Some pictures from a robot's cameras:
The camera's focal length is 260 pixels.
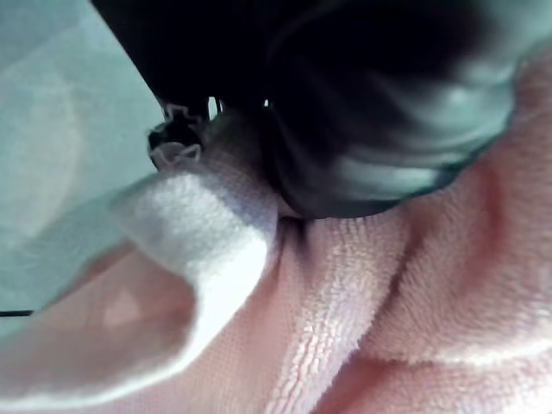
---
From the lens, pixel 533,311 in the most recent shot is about 2.9 inches away.
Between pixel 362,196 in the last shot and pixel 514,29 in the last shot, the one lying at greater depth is pixel 362,196 in the last shot.
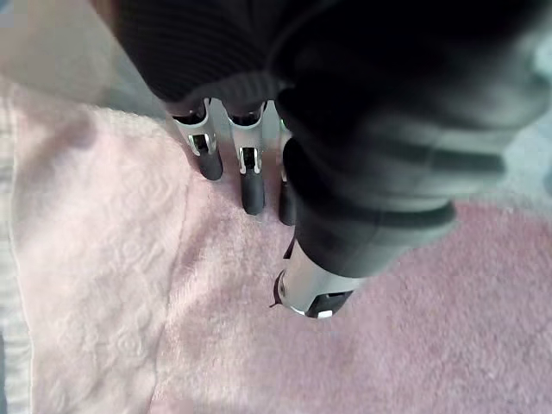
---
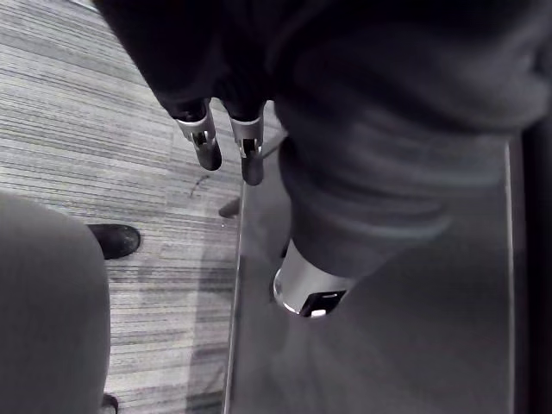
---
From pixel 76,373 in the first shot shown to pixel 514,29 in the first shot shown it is 6.4 inches.
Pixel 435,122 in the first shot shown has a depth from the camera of 2.1 inches.
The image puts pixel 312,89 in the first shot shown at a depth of 2.4 inches.
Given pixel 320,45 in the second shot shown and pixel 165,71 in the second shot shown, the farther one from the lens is pixel 165,71 in the second shot shown.
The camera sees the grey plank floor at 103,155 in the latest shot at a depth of 20.4 inches.
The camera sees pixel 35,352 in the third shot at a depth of 5.5 inches.
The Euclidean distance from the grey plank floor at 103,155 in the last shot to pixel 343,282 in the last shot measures 22.7 inches.
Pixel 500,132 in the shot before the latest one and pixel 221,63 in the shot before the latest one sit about 2.5 inches from each other.
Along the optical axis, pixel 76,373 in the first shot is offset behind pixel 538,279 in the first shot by 1.4 inches.
